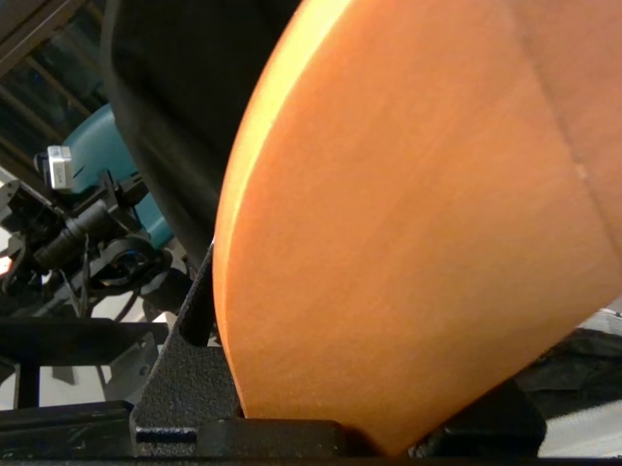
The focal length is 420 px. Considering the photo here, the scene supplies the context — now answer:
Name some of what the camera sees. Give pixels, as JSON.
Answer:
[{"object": "hanger", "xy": [409, 226]}]

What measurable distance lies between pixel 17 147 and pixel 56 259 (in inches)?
41.75

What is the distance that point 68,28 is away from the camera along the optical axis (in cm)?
124.0

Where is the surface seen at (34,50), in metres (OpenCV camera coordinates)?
(-0.850, -0.563, 1.216)

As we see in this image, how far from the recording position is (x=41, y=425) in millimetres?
229

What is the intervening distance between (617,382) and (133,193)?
2.894ft

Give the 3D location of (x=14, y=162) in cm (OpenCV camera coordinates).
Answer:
(-98.6, -23.7, 131.4)

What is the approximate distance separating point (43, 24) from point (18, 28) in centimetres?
7.9

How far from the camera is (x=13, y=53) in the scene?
117.5 cm

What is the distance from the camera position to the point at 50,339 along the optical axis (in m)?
0.292

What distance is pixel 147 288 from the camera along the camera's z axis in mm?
603

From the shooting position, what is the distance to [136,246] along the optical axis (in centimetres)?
55.9

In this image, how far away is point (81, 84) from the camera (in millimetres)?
1324

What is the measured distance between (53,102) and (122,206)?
104.6 centimetres

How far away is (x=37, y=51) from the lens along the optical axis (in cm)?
122.0
